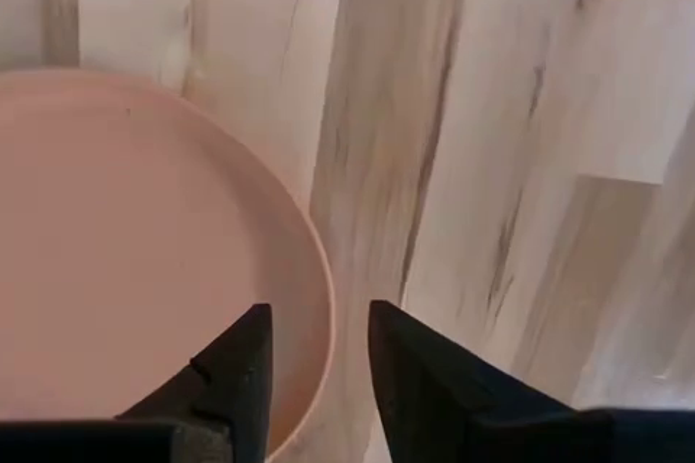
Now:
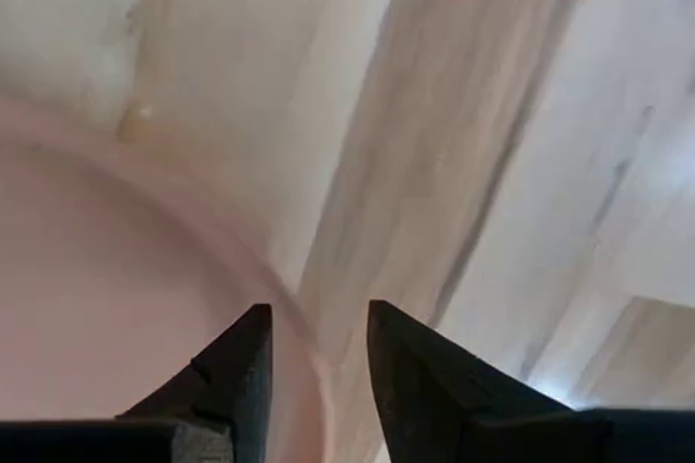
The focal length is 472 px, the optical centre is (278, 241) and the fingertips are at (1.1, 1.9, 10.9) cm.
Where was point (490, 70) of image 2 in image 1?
[421, 11]
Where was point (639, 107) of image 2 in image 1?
[540, 25]
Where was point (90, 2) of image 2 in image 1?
[161, 8]
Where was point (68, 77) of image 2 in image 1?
[151, 57]
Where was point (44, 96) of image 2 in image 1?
[137, 71]
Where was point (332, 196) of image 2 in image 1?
[325, 119]
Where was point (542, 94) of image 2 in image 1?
[463, 23]
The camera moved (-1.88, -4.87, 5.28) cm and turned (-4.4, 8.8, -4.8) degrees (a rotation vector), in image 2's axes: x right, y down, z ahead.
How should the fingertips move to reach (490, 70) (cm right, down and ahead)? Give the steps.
In image 1: (421, 11)
Lens distortion: small
With the camera's turn undone = (421, 11) rotated by (4.4, -8.8, 4.8) degrees = (369, -16)
Shift in x = 369 - 490 = -121 px
Pixels from centre = 369 - 278 = 91 px
Depth = (focal length * move right - pixels from centre * move ahead) / shift = (472 * (-1.88) - 91 * 5.28) / (-121) = (-887.36 - 480.48) / (-121) = -1367.84 / (-121) = 11.3 cm
Right of the camera = (x - centre x) * depth / focal length = (490 - 278) * 11.3 / 472 = 5.1 cm
Down from the camera = (y - centre y) * depth / focal length = (70 - 241) * 11.3 / 472 = -4.1 cm
Offset = (right, down, depth) - fingertips = (5.1, -4.1, 11.3) - (1.1, 1.9, 10.9) = (4.0, -6.0, 0.4) cm
Between the fingers? no
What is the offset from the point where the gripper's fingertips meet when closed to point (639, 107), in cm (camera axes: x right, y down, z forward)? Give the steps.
In image 1: (540, 25)
Lens distortion: small
With the camera's turn undone = (540, 25) rotated by (4.4, -8.8, 4.8) degrees = (477, 17)
Shift in x = 477 - 639 = -162 px
Pixels from centre = 477 - 278 = 199 px
Depth = (focal length * move right - pixels from centre * move ahead) / shift = (472 * (-1.88) - 199 * 5.28) / (-162) = (-887.36 - 1050.72) / (-162) = -1938.08 / (-162) = 12.0 cm
Right of the camera: about 9.3 cm
Down from the camera: about -3.5 cm
Offset = (right, down, depth) - fingertips = (9.3, -3.5, 12.0) - (1.1, 1.9, 10.9) = (8.2, -5.4, 1.1) cm
Between the fingers? no
